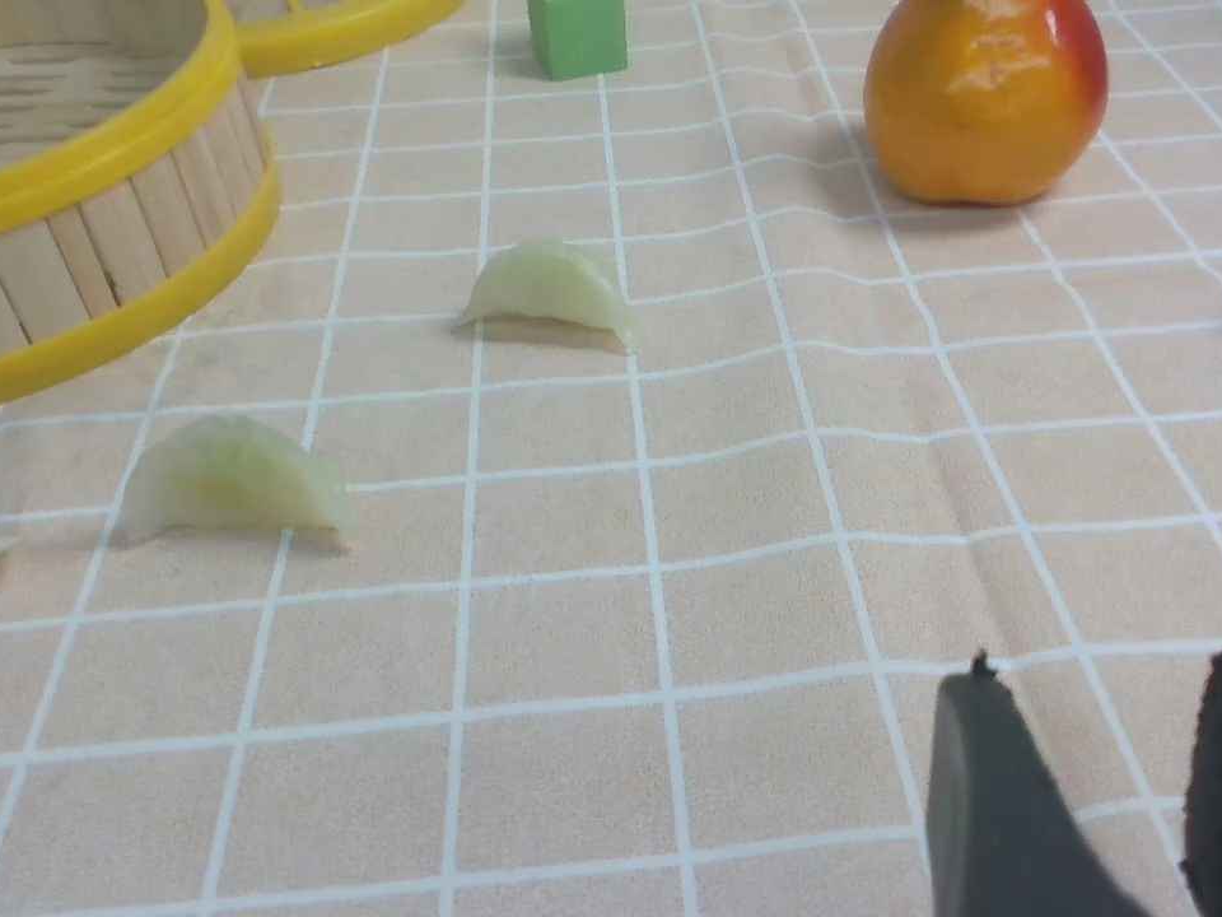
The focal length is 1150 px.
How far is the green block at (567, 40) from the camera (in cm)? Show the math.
Physical size ≈ 4.1 cm
Opposite edges: (532, 40), (625, 40)
Size in the image = 625 − 532 = 93 px
Distance = focal length × physical size / size in the image = 1150 × 4.1 / 93 = 50.7 cm
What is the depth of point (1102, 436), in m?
0.322
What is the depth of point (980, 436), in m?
0.325
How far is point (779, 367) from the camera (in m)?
0.354
